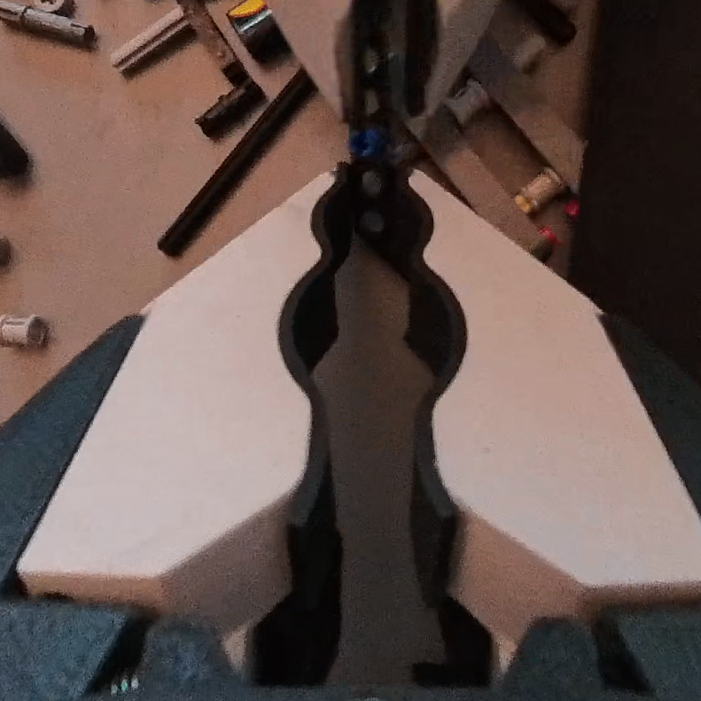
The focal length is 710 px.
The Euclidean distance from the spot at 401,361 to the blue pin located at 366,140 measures 5 centimetres.
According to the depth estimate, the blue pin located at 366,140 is 13 centimetres from the camera.
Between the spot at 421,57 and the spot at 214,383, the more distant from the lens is the spot at 421,57.
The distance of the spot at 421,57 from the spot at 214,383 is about 6 centimetres.
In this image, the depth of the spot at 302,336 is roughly 10 centimetres.
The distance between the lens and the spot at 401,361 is 15 centimetres.
